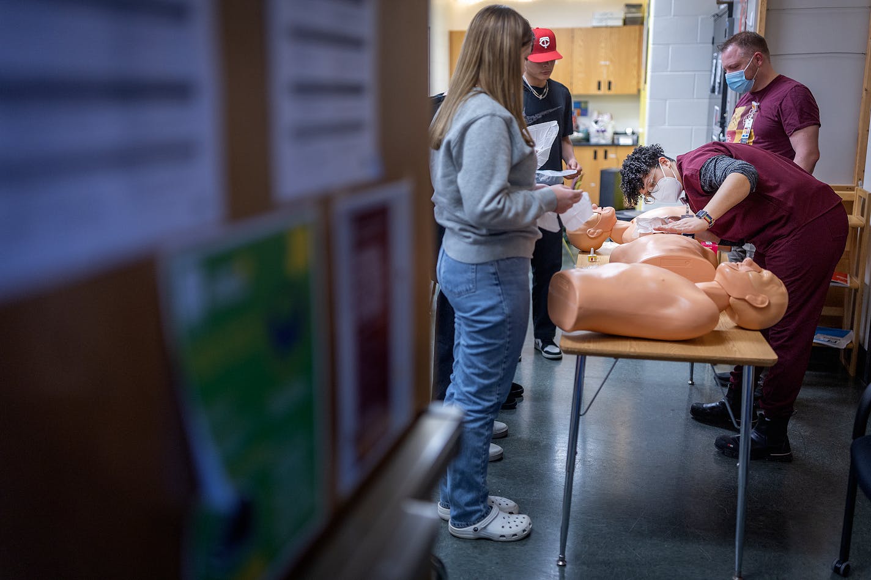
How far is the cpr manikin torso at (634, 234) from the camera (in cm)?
282.2
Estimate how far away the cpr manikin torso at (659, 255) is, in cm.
233.4
